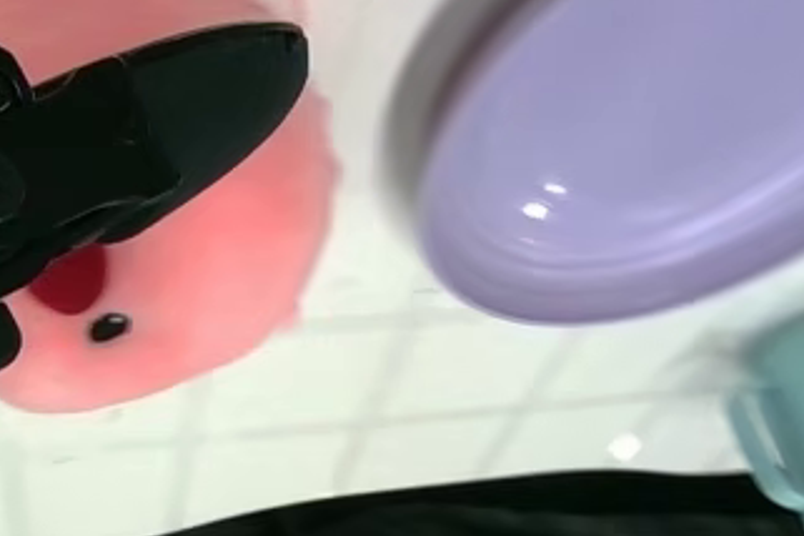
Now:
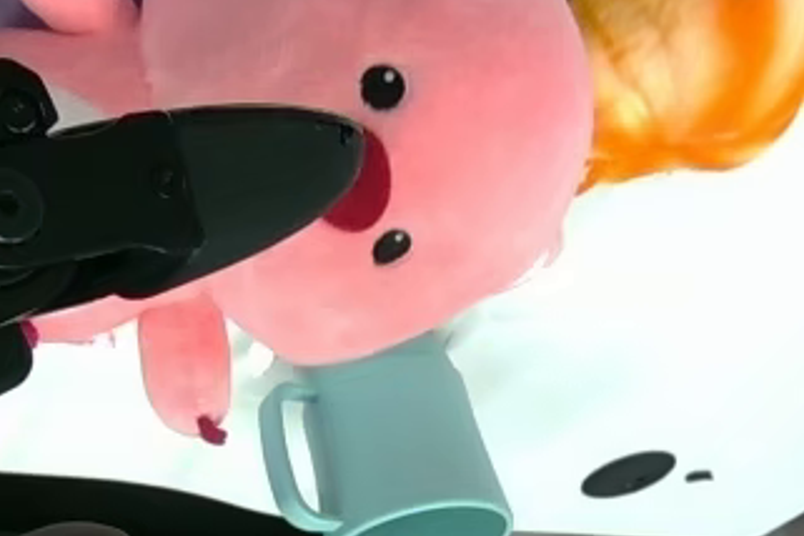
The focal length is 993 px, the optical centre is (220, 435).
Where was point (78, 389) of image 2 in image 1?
[537, 405]
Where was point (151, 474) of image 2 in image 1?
[584, 457]
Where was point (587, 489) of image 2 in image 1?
out of view
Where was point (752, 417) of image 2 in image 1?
out of view
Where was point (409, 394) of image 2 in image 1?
out of view
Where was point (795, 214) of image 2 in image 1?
out of view
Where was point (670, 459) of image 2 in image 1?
out of view
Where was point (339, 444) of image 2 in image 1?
out of view
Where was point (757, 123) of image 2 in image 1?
out of view
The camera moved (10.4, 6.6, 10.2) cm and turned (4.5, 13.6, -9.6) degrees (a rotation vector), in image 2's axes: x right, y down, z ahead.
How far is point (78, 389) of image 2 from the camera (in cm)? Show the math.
In image 1: (537, 405)
Lens distortion: small
Corrected for the turn = (537, 405) rotated by (-4.5, -13.6, 9.6) degrees = (287, 514)
Parallax in x = 287 - 78 = 209 px
Pixels from centre = 287 - 220 = 67 px
Depth = (focal length * move right - pixels from centre * move ahead) / parallax = (993 * 10.4 - 67 * 10.2) / 209 = (10327.2 - 683.4) / 209 = 9643.8 / 209 = 46.1 cm
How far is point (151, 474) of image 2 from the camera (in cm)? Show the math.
In image 1: (584, 457)
Lens distortion: small
Corrected for the turn = (584, 457) rotated by (-4.5, -13.6, 9.6) degrees = (322, 570)
Parallax in x = 322 - 151 = 171 px
Pixels from centre = 322 - 220 = 102 px
Depth = (focal length * move right - pixels from centre * move ahead) / parallax = (993 * 10.4 - 102 * 10.2) / 171 = (10327.2 - 1040.4) / 171 = 9286.8 / 171 = 54.3 cm
